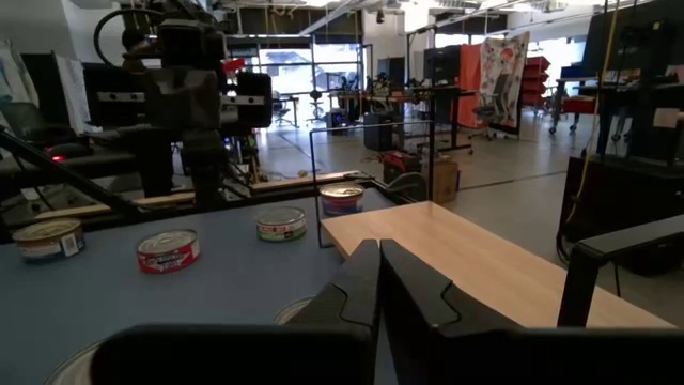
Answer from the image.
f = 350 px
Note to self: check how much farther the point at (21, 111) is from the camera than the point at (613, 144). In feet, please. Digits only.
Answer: 1.7
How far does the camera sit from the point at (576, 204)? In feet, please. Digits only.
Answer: 7.0
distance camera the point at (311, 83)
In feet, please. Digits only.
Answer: 15.7
